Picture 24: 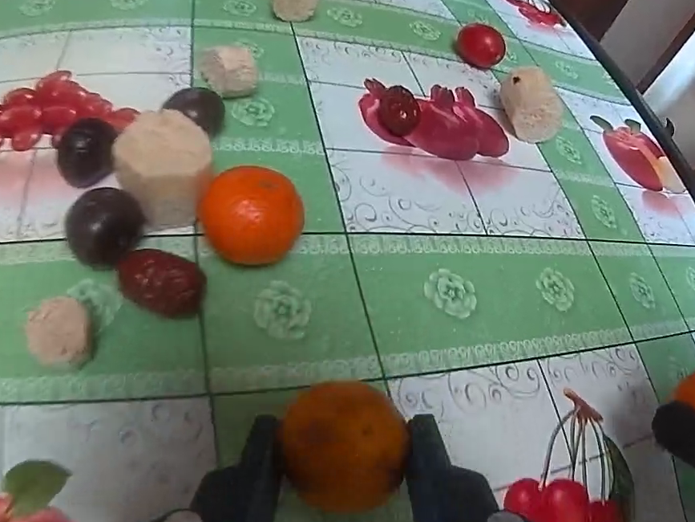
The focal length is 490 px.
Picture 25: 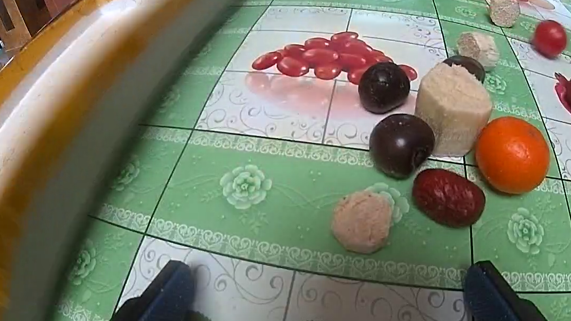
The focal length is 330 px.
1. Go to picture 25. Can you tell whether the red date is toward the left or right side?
right
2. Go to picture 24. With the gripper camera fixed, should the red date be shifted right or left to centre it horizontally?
right
